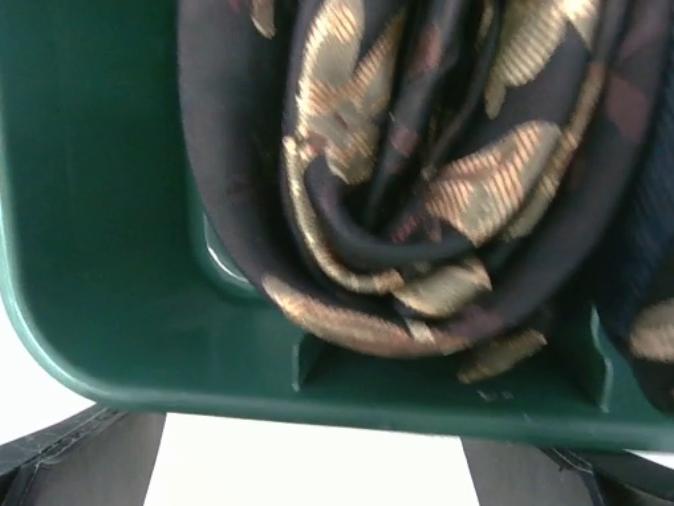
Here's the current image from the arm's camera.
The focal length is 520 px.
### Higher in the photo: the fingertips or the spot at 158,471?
The fingertips.

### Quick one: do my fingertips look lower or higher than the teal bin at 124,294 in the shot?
Lower.

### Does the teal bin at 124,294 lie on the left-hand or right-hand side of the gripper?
Left.

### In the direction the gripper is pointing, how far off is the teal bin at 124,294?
0.9 centimeters.

